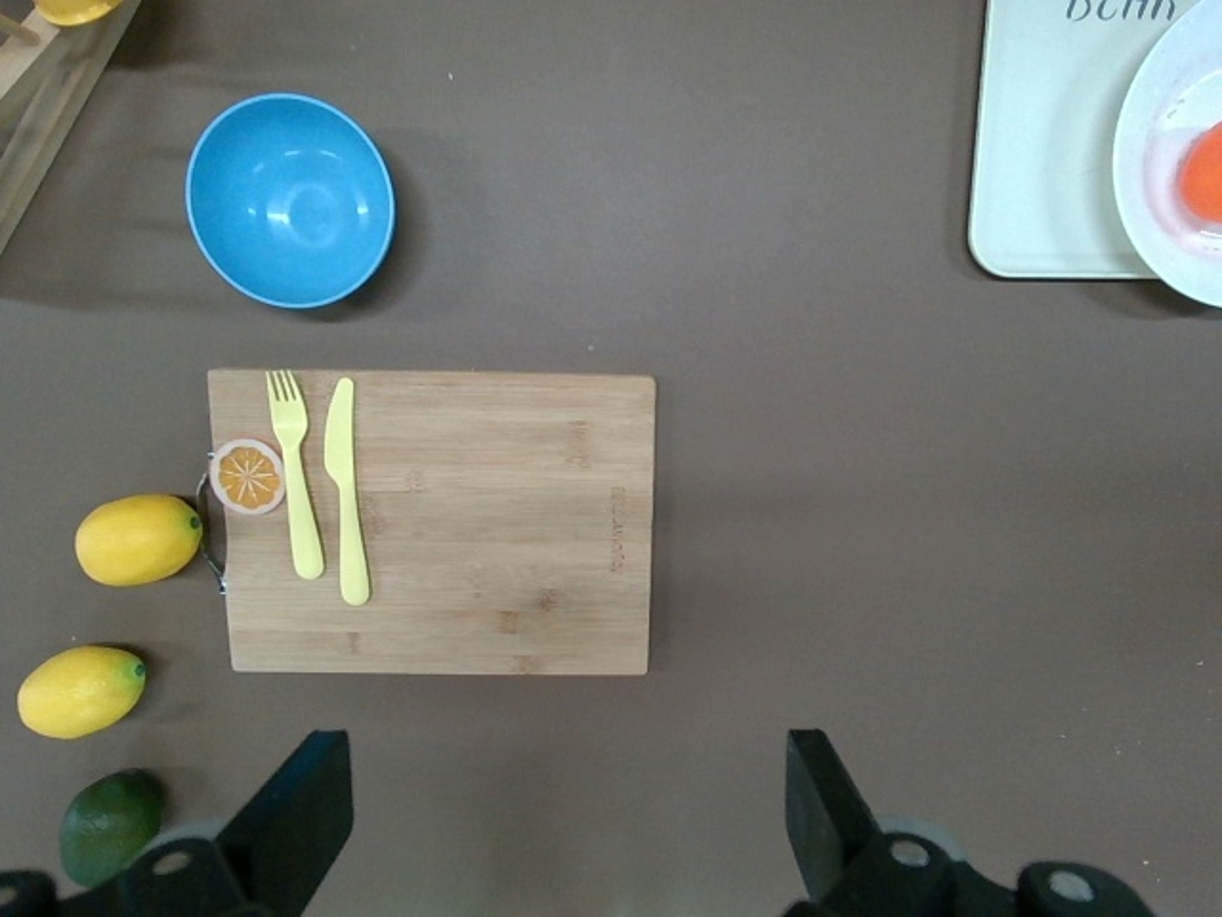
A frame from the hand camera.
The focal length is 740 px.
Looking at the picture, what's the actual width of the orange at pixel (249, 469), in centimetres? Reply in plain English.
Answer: It's about 5.5 centimetres across.
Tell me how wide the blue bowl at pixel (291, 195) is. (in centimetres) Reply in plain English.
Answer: About 13.3 centimetres, judging by the image.
